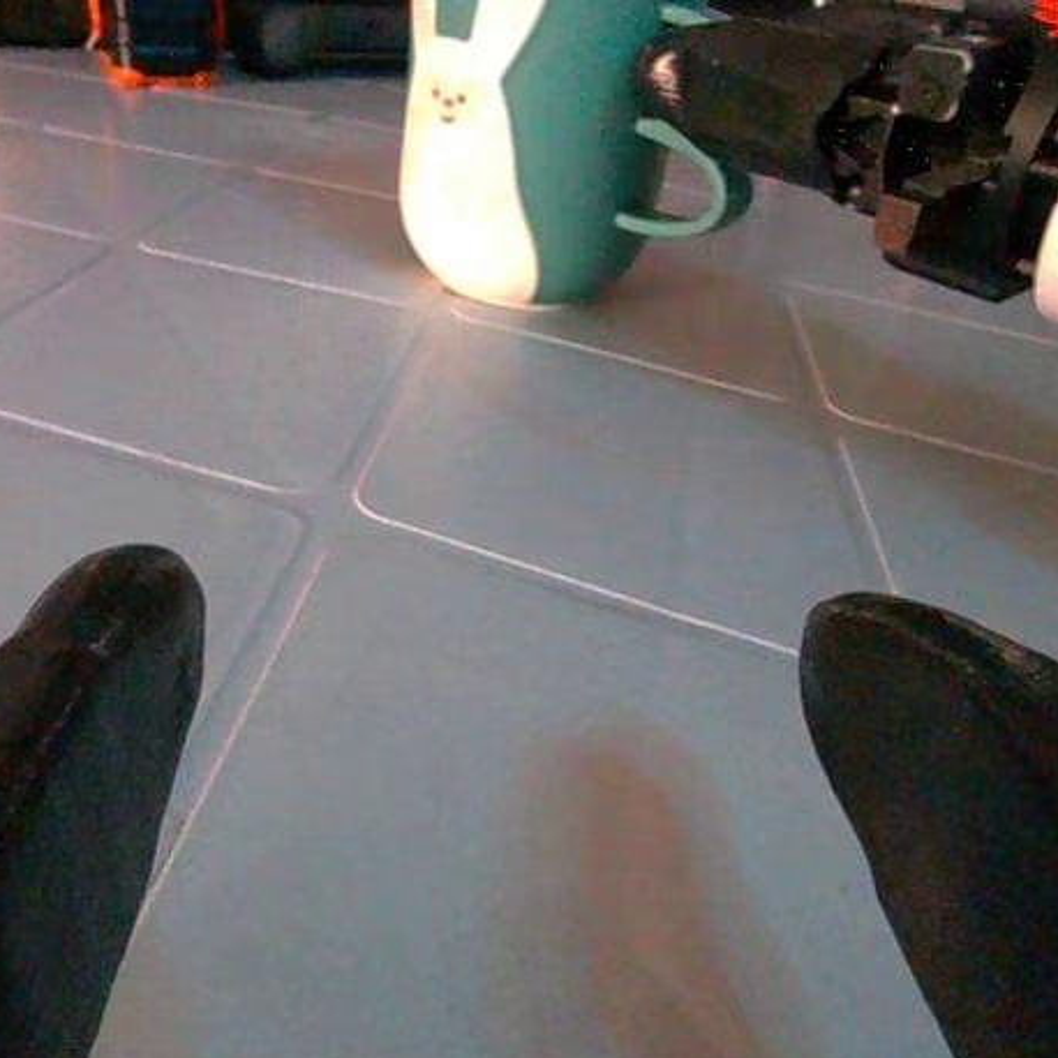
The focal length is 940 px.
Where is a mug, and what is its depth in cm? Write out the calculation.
Pixel: (532, 162)
Opposite edges: (403, 153), (703, 153)
Span in the image = 703 − 403 = 300 px
Physical span ≈ 8.3 cm
Depth = focal length × physical span / span in the image = 940 × 8.3 / 300 = 26.0 cm
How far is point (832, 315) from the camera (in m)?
0.303
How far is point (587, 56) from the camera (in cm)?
22.2
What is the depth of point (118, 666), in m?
0.077
